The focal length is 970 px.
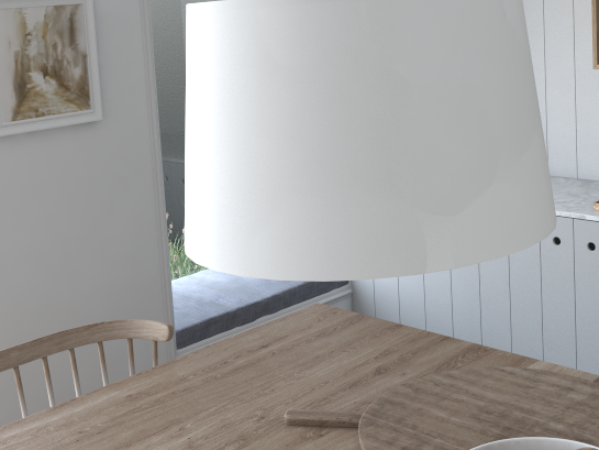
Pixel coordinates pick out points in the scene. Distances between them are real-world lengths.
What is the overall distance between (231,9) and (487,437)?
1281 millimetres

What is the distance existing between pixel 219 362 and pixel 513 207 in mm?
1625

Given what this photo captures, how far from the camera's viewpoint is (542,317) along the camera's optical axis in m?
4.00

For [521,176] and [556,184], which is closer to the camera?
[521,176]

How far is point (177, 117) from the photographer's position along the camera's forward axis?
15.2 feet

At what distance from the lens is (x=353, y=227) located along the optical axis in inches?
38.5

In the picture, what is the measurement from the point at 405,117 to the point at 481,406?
4.31ft

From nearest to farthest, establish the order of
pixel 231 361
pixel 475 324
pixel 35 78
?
pixel 231 361, pixel 35 78, pixel 475 324

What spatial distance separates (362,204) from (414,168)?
6 centimetres

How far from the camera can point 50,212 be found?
356 centimetres

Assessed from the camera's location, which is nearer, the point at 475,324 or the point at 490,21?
the point at 490,21

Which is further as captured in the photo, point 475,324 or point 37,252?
point 475,324

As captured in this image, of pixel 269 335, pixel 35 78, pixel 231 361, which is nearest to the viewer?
pixel 231 361

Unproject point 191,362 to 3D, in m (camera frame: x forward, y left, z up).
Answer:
(2.57, 0.27, -0.35)

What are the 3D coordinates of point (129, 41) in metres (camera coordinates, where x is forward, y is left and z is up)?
(3.69, 0.65, 0.70)

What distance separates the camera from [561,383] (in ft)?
7.31

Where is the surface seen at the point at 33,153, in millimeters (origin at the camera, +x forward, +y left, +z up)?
(3483, 941, 256)

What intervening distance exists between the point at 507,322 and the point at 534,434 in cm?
216

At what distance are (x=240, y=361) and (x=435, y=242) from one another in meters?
1.62

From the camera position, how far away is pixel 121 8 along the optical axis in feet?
11.9

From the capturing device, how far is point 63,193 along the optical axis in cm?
359

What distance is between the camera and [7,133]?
3.37m

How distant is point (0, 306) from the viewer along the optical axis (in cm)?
349
